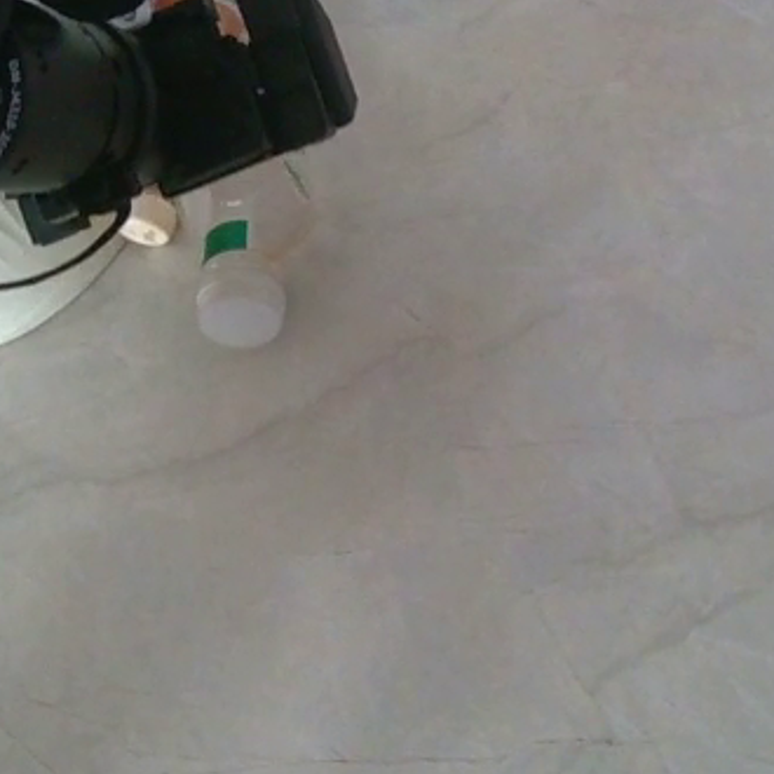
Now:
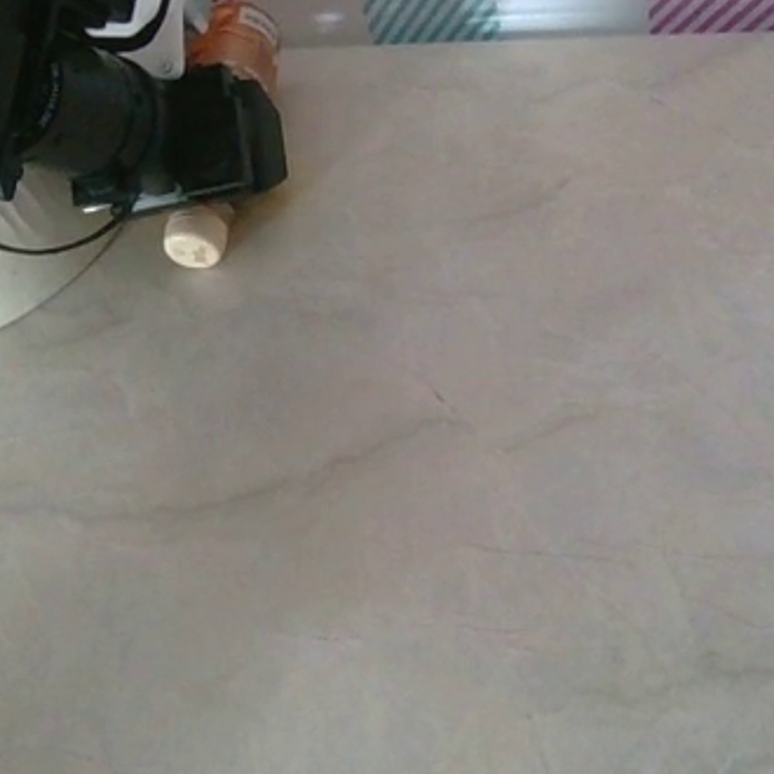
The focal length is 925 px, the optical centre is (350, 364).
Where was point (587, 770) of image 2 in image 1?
[588, 629]
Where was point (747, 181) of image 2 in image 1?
[679, 67]
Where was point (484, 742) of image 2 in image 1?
[493, 619]
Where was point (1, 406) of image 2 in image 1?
[13, 393]
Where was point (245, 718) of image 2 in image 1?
[277, 634]
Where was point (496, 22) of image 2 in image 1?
out of view
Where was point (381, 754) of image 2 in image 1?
[402, 645]
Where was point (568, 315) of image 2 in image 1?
[526, 221]
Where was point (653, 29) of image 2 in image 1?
out of view
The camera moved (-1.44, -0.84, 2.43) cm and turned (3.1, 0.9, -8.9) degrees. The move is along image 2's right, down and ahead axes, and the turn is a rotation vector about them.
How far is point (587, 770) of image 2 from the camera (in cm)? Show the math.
Match in image 1: (588, 629)
Lens distortion: small
Without the rotation = (588, 629) rotated by (-3.1, -0.9, 8.9) degrees = (528, 716)
Shift in x = 528 - 587 = -59 px
Pixels from centre = 528 - 350 = 178 px
Depth = (focal length * move right - pixels from centre * move ahead) / shift = (925 * (-1.44) - 178 * 2.43) / (-59) = (-1332 - 432.54) / (-59) = -1764.54 / (-59) = 29.9 cm
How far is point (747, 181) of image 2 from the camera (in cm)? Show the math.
Match in image 1: (679, 67)
Lens distortion: small
Without the rotation = (679, 67) rotated by (-3.1, -0.9, 8.9) degrees = (695, 175)
Shift in x = 695 - 747 = -52 px
Pixels from centre = 695 - 350 = 345 px
Depth = (focal length * move right - pixels from centre * move ahead) / shift = (925 * (-1.44) - 345 * 2.43) / (-52) = (-1332 - 838.35) / (-52) = -2170.35 / (-52) = 41.7 cm
